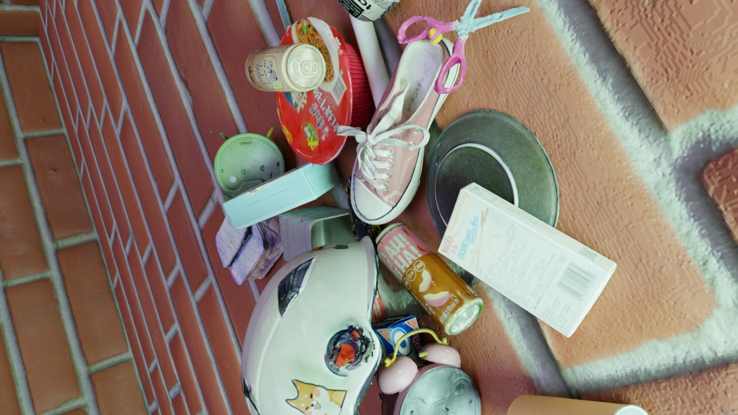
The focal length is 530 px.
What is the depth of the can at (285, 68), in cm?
68.3
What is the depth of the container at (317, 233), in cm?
79.1
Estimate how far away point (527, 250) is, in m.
0.507
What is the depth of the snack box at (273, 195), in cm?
80.7
